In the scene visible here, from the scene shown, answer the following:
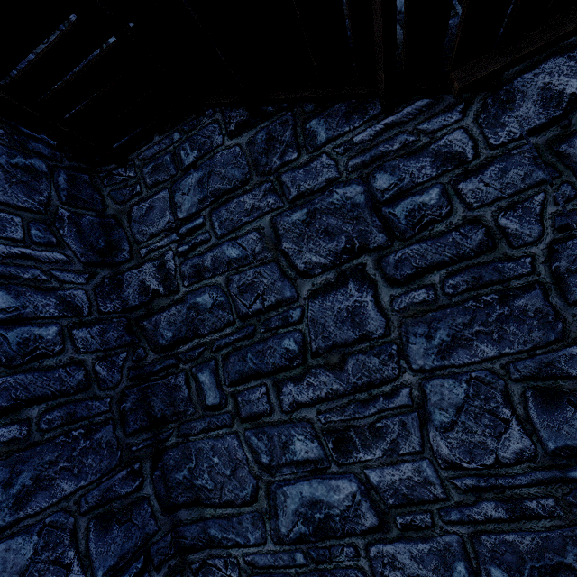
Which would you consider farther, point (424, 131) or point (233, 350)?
point (233, 350)

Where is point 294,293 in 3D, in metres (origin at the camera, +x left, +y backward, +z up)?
(-0.06, -3.13, -0.05)

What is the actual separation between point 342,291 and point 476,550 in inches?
97.9

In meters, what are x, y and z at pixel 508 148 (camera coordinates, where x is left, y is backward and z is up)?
(-1.93, -2.54, 1.23)

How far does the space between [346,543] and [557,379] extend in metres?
2.42

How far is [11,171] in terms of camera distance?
3.20 meters

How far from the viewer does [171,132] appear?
3824mm

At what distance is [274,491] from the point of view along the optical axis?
3.08 meters

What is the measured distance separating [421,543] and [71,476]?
3276 mm

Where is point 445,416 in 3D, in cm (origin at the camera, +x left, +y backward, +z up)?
(-141, -259, -115)

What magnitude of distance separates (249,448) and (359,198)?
294 cm

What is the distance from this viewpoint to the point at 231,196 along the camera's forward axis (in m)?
3.46

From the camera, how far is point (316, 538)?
9.52 feet

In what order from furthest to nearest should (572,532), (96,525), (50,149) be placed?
(50,149)
(96,525)
(572,532)

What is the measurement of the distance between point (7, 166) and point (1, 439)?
282cm

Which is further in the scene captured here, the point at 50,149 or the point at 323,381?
the point at 50,149

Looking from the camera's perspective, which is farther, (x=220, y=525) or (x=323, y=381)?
(x=220, y=525)

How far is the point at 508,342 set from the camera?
2461mm

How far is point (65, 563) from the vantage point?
2451 millimetres

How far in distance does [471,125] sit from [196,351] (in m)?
3.70

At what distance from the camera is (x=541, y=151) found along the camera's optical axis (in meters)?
2.46

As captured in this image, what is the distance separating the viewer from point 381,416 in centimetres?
276

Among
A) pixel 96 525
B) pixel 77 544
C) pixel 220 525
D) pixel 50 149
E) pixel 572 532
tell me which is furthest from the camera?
pixel 50 149
